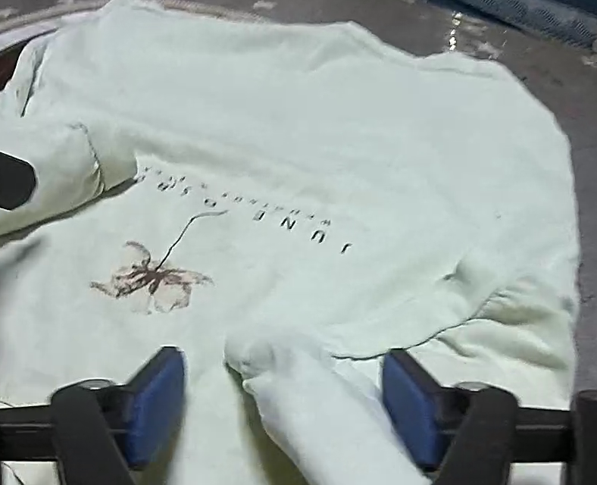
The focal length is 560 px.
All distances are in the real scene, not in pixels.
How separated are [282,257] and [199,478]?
0.10 m

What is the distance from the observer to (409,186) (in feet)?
0.89

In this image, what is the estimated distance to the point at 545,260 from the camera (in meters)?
0.24

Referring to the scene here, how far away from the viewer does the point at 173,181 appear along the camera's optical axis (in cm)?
25.6

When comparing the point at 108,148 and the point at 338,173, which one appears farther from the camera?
the point at 338,173

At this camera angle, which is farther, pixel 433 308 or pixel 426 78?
pixel 426 78

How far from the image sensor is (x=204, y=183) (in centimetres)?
25.8

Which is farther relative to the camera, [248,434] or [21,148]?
[21,148]

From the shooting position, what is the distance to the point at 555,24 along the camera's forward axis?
5.365 ft

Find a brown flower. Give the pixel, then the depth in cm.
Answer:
(154,279), 20.7 cm

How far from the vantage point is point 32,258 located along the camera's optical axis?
207 mm

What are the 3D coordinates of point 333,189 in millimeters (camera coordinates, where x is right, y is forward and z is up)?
(17, 262, 25)

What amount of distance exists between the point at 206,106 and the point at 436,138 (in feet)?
0.44

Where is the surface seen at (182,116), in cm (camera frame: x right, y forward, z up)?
(-6.5, 30.5, 7.1)

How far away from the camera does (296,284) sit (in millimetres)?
212

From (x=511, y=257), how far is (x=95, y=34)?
13.11 inches

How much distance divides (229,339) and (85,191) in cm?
9.8

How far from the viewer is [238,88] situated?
337 millimetres
